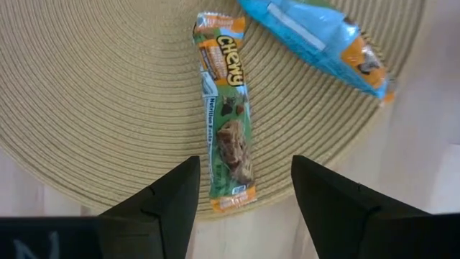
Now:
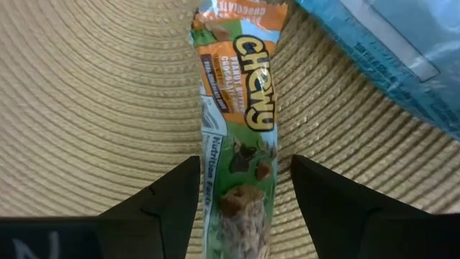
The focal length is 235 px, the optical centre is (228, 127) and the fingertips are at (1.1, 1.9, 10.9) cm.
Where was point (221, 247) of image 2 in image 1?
[221, 162]
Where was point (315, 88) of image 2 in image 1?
[269, 65]
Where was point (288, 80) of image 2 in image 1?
[252, 61]
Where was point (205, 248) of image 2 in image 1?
[211, 166]
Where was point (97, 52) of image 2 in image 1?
[134, 56]
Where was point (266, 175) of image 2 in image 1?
[242, 111]
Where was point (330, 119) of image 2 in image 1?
[281, 83]
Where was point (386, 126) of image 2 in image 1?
[315, 83]
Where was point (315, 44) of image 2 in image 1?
[265, 39]
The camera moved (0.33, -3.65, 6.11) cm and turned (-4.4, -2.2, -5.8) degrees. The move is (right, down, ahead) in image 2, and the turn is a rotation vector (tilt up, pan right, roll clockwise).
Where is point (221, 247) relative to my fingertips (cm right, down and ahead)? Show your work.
Match in image 1: (221, 162)
Lens distortion: small
Without the rotation = (221, 162) rotated by (4.4, 2.2, 5.8) degrees = (227, 143)
Disparity in y = 143 - 247 = -104 px
Pixels from centre = 143 - 127 = 16 px
Depth = (focal length * move down - pixels from centre * move ahead) / disparity = (235 * (-3.65) - 16 * 6.11) / (-104) = (-857.75 - 97.76) / (-104) = -955.51 / (-104) = 9.2 cm
Right of the camera = (x - centre x) * depth / focal length = (221 - 228) * 9.2 / 235 = -0.3 cm
Down from the camera = (y - centre y) * depth / focal length = (247 - 127) * 9.2 / 235 = 4.7 cm
From the fingertips = (right, down, depth) - fingertips = (-0.3, 4.7, 9.2) - (1.1, 1.9, 10.9) = (-1.4, 2.8, -1.7) cm
Would closing now pinch that exact spot? no
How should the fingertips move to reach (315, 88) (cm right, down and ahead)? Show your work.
Match in image 1: (269, 65)
Lens distortion: small
Without the rotation = (269, 65) rotated by (4.4, 2.2, 5.8) degrees = (287, 50)
Disparity in y = 50 - 88 = -38 px
Pixels from centre = 50 - 127 = -77 px
Depth = (focal length * move down - pixels from centre * move ahead) / disparity = (235 * (-3.65) - (-77) * 6.11) / (-38) = (-857.75 - (-470.47)) / (-38) = -387.28 / (-38) = 10.2 cm
Right of the camera = (x - centre x) * depth / focal length = (315 - 228) * 10.2 / 235 = 3.8 cm
Down from the camera = (y - centre y) * depth / focal length = (88 - 127) * 10.2 / 235 = -1.7 cm
From the fingertips = (right, down, depth) - fingertips = (3.8, -1.7, 10.2) - (1.1, 1.9, 10.9) = (2.7, -3.6, -0.7) cm
Would closing now pinch that exact spot? no
